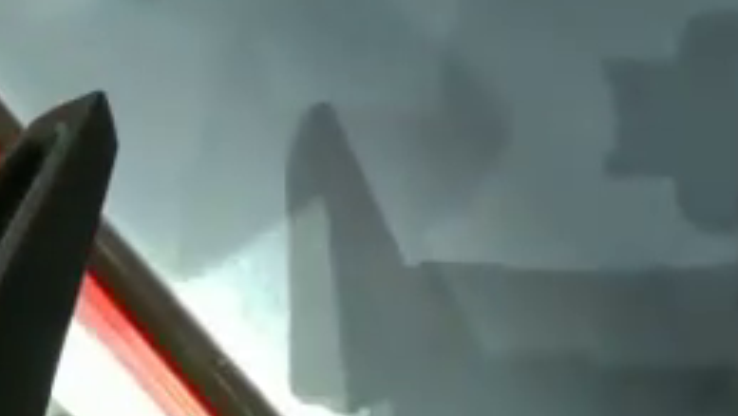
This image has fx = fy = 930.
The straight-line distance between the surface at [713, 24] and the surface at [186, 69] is 117 mm.
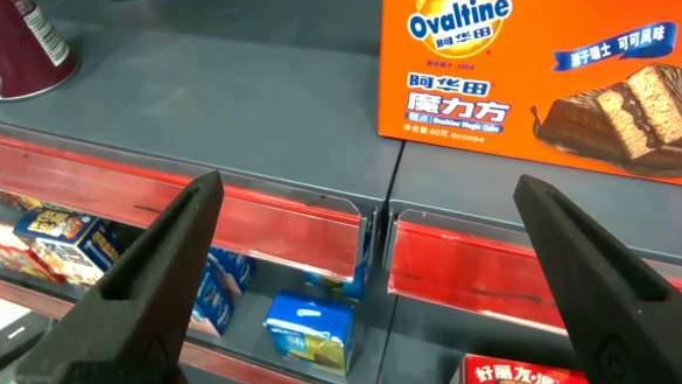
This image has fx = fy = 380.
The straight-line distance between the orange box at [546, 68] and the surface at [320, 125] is 126 mm.
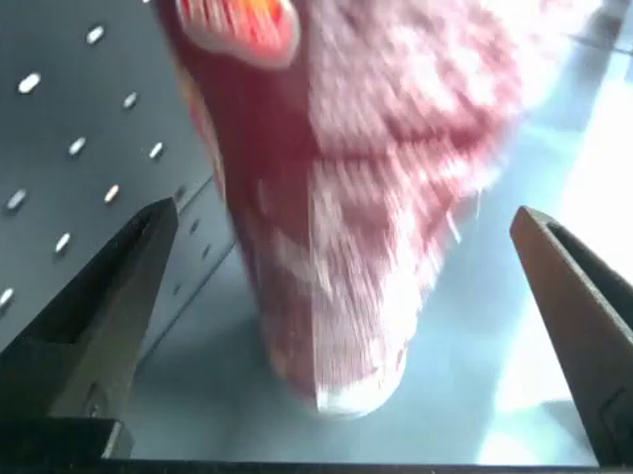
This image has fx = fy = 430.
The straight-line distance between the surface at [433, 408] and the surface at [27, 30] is 203 mm.
